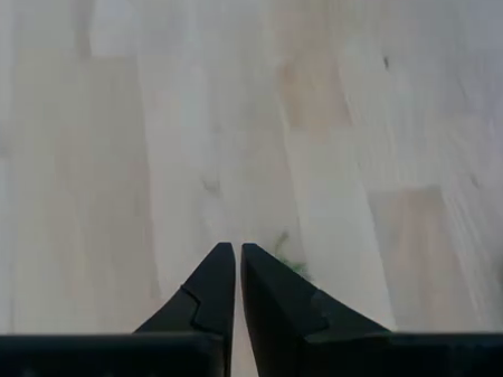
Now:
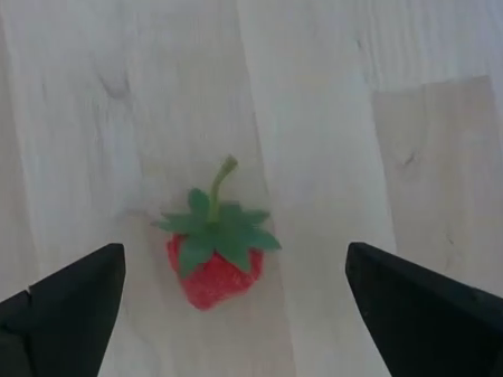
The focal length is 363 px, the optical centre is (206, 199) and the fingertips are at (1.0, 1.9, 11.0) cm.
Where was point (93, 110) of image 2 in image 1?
[197, 198]
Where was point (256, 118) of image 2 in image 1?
[298, 207]
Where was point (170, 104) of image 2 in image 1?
[245, 197]
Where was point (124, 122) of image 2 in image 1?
[216, 206]
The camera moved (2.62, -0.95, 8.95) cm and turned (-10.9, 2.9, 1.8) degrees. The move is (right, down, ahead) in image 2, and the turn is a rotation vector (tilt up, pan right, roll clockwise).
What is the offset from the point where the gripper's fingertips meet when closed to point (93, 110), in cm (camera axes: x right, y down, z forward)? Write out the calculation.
In image 1: (197, 198)
Lens distortion: small
Without the rotation = (197, 198) rotated by (10.9, -2.9, -1.8) degrees = (177, 129)
Parallax in x = 177 − 93 = 84 px
Pixels from centre = 177 − 206 = -29 px
Depth = (focal length × move right − pixels from centre × move ahead) / parallax = (363 × 2.62 − (-29) × 8.95) / 84 = (951.06 − (-259.55)) / 84 = 1210.61 / 84 = 14.4 cm
Right of the camera = (x − centre x) × depth / focal length = (93 − 206) × 14.4 / 363 = -4.5 cm
Down from the camera = (y − centre y) × depth / focal length = (110 − 199) × 14.4 / 363 = -3.5 cm
Offset = (right, down, depth) − fingertips = (-4.5, -3.5, 14.4) − (1.0, 1.9, 11.0) = (-5.5, -5.4, 3.4) cm
Is that point where the fingertips would close? no
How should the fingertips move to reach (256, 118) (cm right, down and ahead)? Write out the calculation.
In image 1: (298, 207)
Lens distortion: small
Without the rotation = (298, 207) rotated by (10.9, -2.9, -1.8) degrees = (279, 135)
Parallax in x = 279 − 256 = 23 px
Pixels from centre = 279 − 206 = 73 px
Depth = (focal length × move right − pixels from centre × move ahead) / parallax = (363 × 2.62 − 73 × 8.95) / 23 = (951.06 − 653.35) / 23 = 297.71 / 23 = 12.9 cm
Right of the camera = (x − centre x) × depth / focal length = (256 − 206) × 12.9 / 363 = 1.8 cm
Down from the camera = (y − centre y) × depth / focal length = (118 − 199) × 12.9 / 363 = -2.9 cm
Offset = (right, down, depth) − fingertips = (1.8, -2.9, 12.9) − (1.0, 1.9, 11.0) = (0.8, -4.8, 1.9) cm
Is that point where the fingertips would close? no
